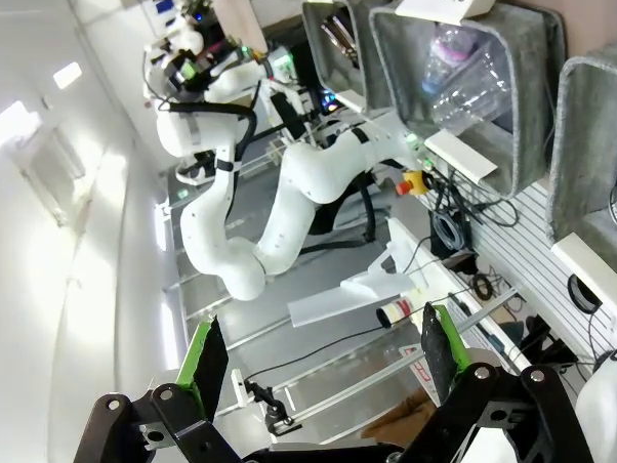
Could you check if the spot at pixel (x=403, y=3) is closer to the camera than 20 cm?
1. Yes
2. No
2
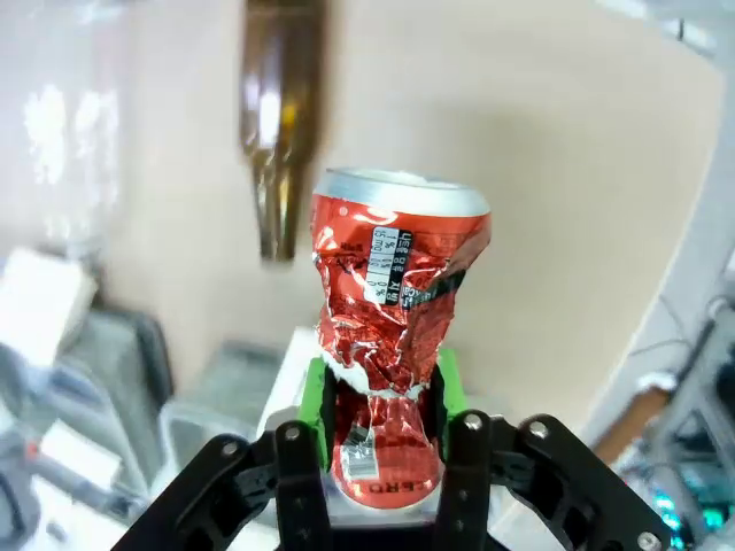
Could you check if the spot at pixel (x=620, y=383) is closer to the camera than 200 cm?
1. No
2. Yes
2
